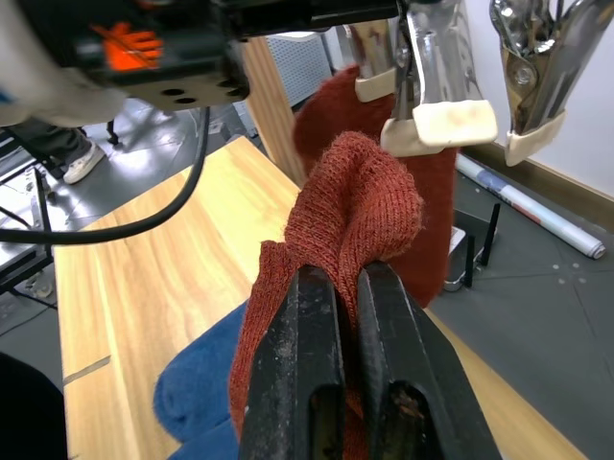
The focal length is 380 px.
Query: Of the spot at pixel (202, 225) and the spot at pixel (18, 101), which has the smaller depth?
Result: spot at pixel (18, 101)
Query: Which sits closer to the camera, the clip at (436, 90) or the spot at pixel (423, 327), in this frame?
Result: spot at pixel (423, 327)
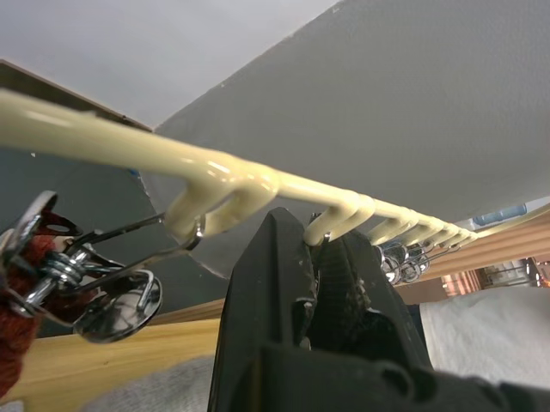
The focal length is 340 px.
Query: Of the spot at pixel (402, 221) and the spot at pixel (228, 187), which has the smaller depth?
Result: spot at pixel (228, 187)
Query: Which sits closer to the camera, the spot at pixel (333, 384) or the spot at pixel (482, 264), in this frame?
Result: spot at pixel (333, 384)
